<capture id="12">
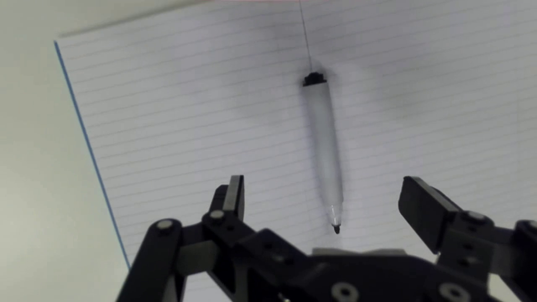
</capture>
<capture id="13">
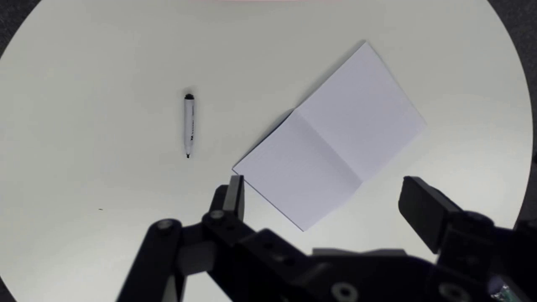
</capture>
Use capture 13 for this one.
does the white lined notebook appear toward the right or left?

right

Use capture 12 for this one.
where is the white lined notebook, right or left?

left

